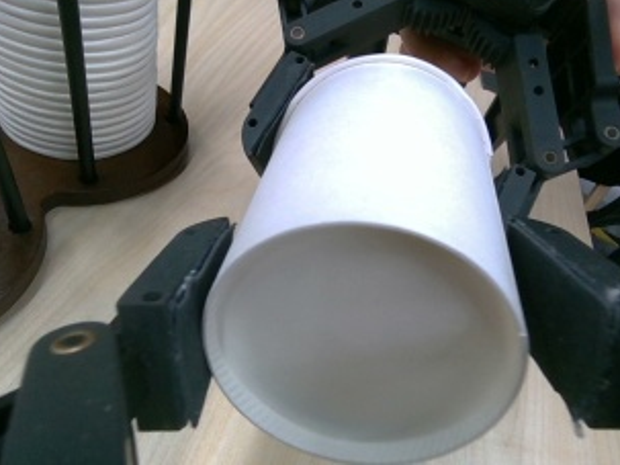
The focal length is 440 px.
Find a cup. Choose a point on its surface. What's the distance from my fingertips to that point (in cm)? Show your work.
Where the fingertips would meet: pixel (366, 244), depth ≈ 11.2 cm
Cup: pixel (365, 334), depth ≈ 7.4 cm
Forward = object depth - fingertip depth = 7.4 - 11.2 = -3.8 cm
Right of the fingertips ≈ -0.4 cm
Down from the fingertips ≈ 1.3 cm
Total distance = √(forward² + right² + down²) = √((-3.8)² + (-0.4)² + 1.3²) = 4.0 cm
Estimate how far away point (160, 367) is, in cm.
7.1
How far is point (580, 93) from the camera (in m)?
0.150
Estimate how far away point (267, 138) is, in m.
0.145
